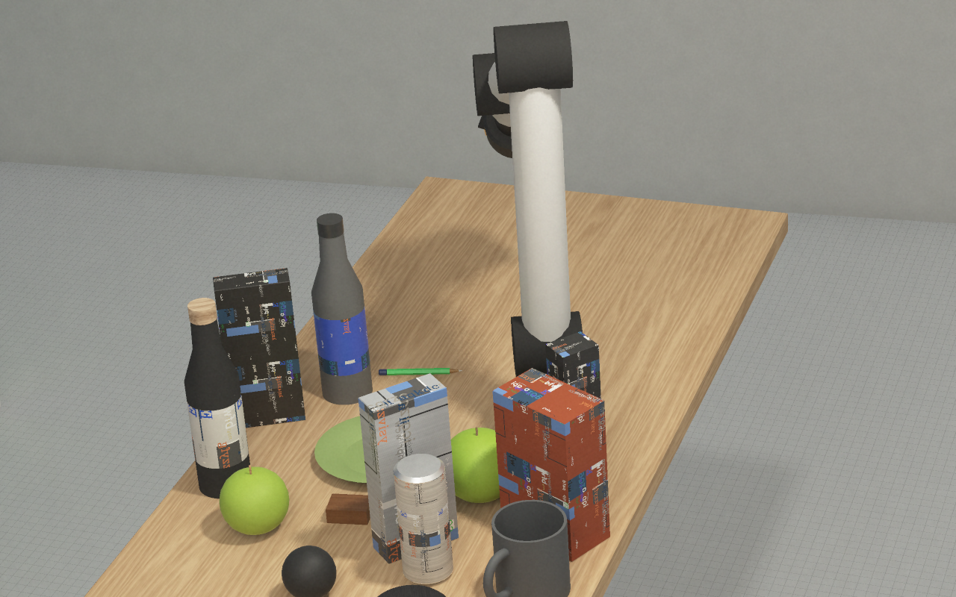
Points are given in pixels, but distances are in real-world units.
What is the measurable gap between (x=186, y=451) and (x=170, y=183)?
1.157 metres

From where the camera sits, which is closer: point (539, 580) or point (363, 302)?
point (539, 580)

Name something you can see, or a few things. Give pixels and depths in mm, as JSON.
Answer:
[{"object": "box", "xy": [554, 453], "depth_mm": 2447}]

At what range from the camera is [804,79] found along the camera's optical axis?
494.8 cm

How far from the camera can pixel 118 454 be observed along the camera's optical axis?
4.426 m

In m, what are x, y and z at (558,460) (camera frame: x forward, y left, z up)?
(2.448, -0.083, -0.167)

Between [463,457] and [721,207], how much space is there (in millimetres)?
768

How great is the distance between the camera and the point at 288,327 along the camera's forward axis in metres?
2.719

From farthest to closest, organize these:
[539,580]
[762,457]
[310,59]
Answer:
[310,59] → [762,457] → [539,580]

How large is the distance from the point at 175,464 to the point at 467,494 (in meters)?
1.889

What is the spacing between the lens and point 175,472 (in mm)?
4360

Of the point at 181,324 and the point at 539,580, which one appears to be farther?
the point at 181,324

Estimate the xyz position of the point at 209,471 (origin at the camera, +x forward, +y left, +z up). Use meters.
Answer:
(2.631, 0.297, -0.191)

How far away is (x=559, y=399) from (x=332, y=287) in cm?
39.3

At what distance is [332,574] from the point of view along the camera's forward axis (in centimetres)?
245.0

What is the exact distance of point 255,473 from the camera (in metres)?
2.559

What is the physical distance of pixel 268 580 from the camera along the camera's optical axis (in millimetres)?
2504

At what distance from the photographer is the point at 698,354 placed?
112.41 inches
